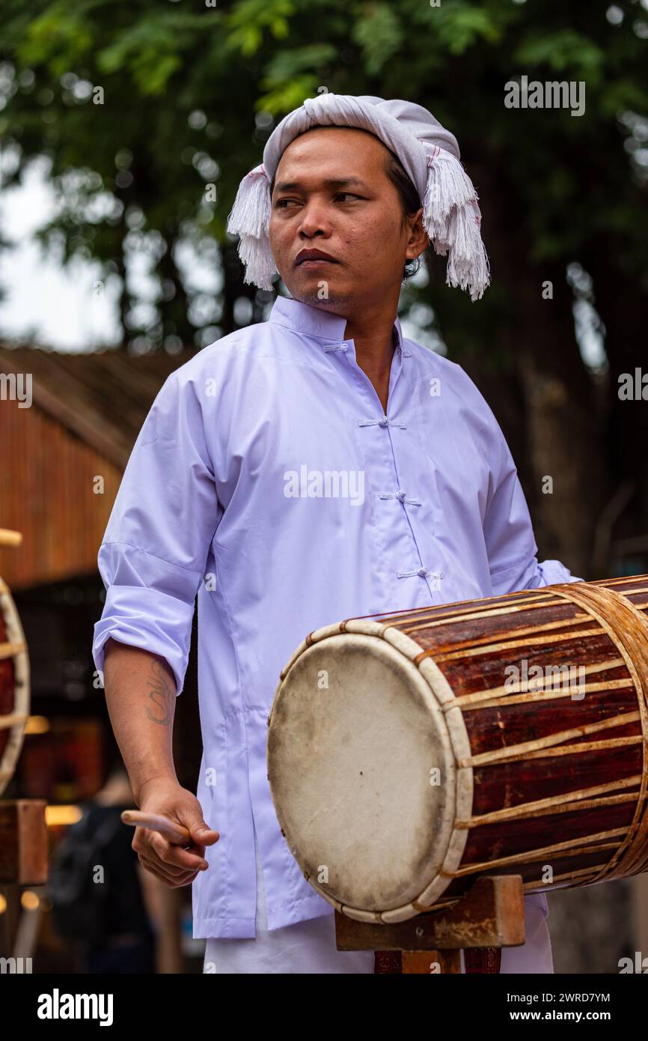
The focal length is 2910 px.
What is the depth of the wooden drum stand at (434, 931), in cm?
401.6
